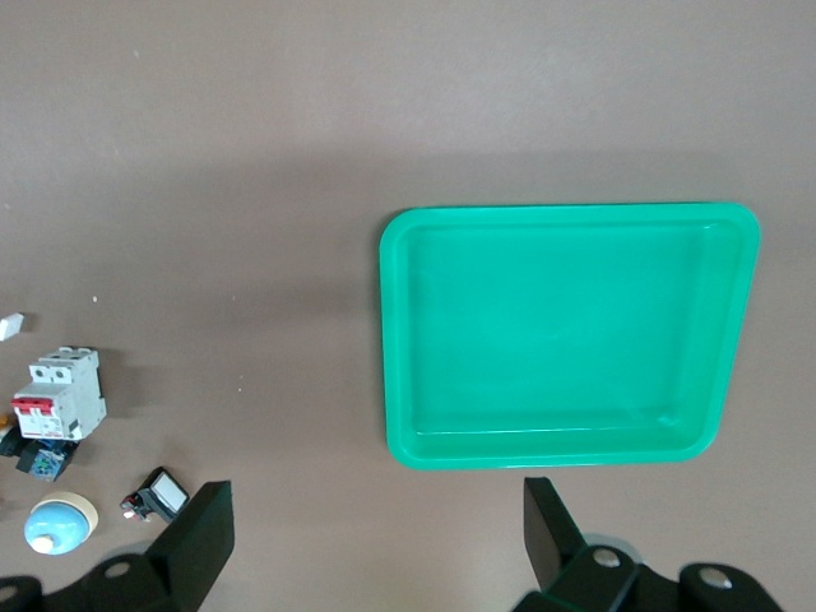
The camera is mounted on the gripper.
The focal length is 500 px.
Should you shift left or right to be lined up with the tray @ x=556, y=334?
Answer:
right
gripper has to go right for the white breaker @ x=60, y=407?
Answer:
nope
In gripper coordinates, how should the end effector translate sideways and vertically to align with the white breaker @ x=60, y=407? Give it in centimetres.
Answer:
29.4 cm left / 5.8 cm down
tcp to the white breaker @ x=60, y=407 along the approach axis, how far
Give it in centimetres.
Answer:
26.2 cm
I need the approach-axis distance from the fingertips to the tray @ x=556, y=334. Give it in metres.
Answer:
0.315 m
